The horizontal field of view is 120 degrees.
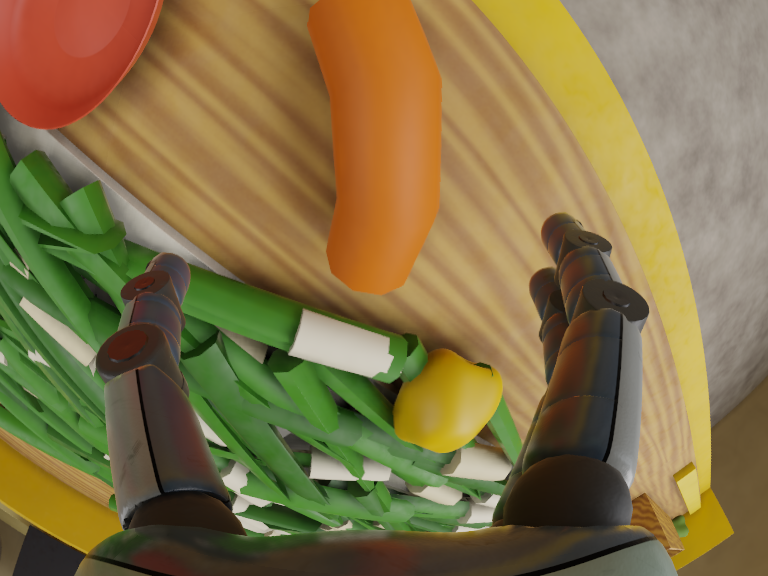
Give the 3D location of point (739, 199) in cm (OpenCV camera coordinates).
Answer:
(199.5, -49.7, 131.7)

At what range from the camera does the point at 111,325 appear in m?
0.36

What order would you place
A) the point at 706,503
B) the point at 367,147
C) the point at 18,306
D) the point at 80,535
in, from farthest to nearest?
the point at 706,503
the point at 80,535
the point at 18,306
the point at 367,147

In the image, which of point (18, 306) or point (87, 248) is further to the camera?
point (18, 306)

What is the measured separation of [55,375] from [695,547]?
3459mm

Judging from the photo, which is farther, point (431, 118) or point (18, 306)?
point (18, 306)

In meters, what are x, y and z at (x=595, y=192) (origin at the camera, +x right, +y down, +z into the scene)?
(0.260, -0.117, 0.388)

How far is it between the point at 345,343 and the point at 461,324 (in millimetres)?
169

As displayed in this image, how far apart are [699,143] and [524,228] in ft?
5.31

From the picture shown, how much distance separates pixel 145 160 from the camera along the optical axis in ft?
1.08

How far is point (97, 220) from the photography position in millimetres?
297

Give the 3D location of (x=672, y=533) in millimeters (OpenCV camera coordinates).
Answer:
(1488, 1267, 1160)

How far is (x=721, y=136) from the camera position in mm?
1133

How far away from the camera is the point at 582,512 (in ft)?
0.11

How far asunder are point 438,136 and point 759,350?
4.11m

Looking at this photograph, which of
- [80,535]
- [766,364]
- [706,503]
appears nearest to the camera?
[80,535]

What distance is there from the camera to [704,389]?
0.80 meters

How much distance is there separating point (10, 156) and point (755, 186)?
282.2cm

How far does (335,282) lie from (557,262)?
0.34 meters

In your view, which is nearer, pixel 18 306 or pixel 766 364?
pixel 18 306

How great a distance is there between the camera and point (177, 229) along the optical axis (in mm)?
377

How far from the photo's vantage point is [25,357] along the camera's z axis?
38.5 centimetres

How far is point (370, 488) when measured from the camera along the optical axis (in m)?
0.56
